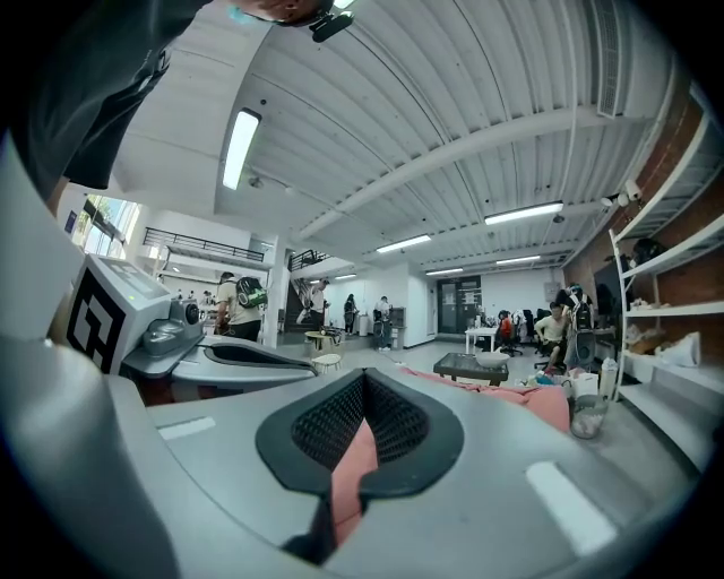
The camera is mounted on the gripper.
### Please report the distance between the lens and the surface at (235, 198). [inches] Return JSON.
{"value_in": 91.9}

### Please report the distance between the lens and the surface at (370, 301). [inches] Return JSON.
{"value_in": 220.7}

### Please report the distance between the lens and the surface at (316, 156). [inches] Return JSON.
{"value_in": 68.2}

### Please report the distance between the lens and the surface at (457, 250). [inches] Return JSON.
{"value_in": 169.8}

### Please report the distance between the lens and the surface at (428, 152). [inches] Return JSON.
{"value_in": 63.2}

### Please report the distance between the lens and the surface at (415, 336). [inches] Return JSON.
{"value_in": 198.5}

